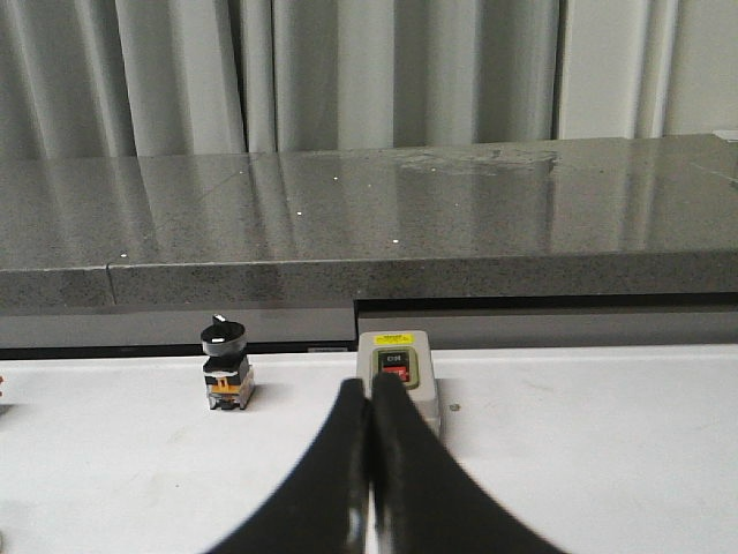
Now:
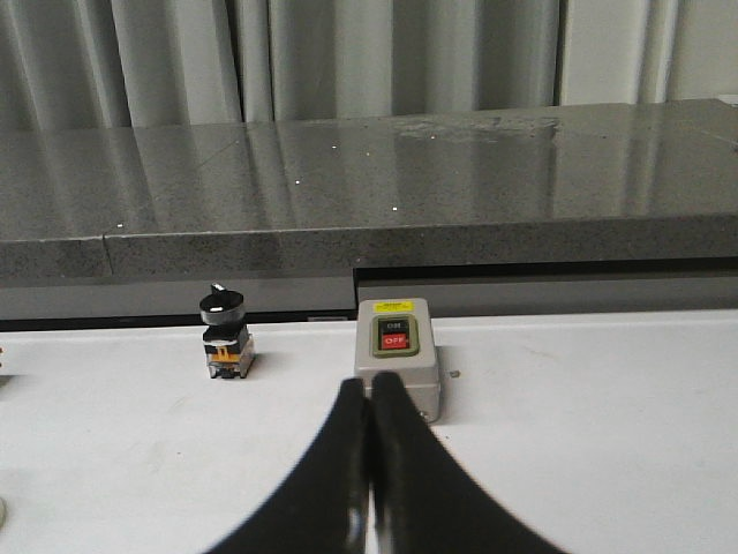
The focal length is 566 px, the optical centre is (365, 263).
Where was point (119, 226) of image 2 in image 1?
[123, 256]
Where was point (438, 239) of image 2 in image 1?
[438, 272]
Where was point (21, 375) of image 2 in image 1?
[20, 404]
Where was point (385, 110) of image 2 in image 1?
[386, 142]
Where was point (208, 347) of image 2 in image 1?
[208, 378]
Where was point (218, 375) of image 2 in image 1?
[218, 406]
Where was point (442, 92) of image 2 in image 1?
[442, 125]
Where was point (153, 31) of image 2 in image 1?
[160, 64]
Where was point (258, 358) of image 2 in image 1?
[258, 389]
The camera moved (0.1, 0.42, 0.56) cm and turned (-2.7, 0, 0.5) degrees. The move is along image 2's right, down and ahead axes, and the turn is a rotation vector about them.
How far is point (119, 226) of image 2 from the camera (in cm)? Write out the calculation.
In image 1: (123, 256)
Lens distortion: small
Corrected for the turn = (123, 256) rotated by (2.7, 0, -0.5) degrees = (122, 231)
Parallax in y = 231 - 226 = 5 px, too small to triangulate
Depth by eye: about 53.9 cm
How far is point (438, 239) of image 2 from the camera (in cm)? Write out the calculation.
In image 1: (438, 272)
Lens distortion: small
Corrected for the turn = (438, 272) rotated by (2.7, 0, -0.5) degrees = (438, 245)
Parallax in y = 245 - 239 = 6 px, too small to triangulate
Depth by eye: about 50.4 cm
